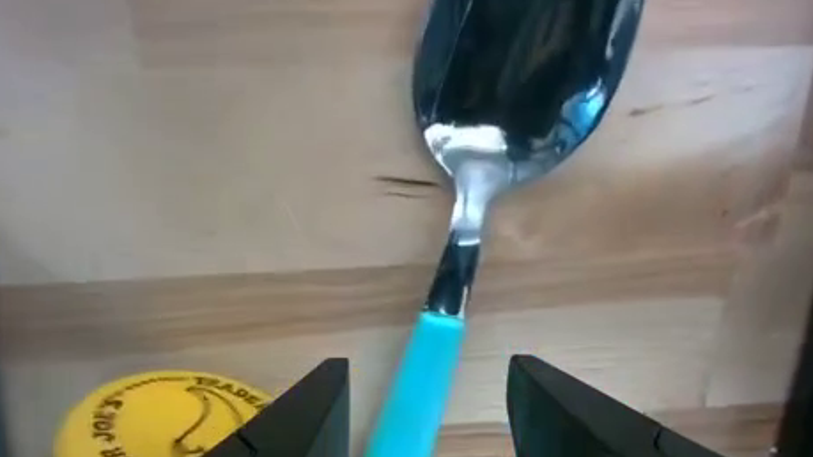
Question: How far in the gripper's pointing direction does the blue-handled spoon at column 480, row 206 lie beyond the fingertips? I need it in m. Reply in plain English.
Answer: The blue-handled spoon at column 480, row 206 is 0.027 m ahead.

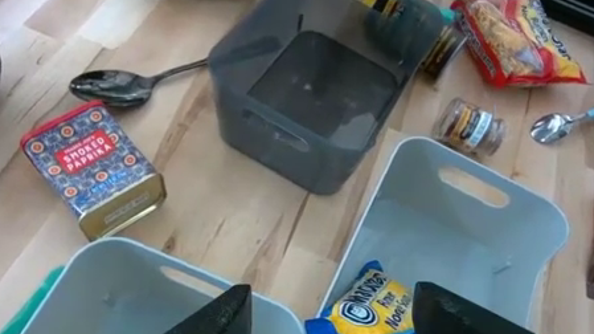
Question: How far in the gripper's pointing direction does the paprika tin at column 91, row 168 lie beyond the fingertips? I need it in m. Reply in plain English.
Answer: The paprika tin is 0.195 m ahead.

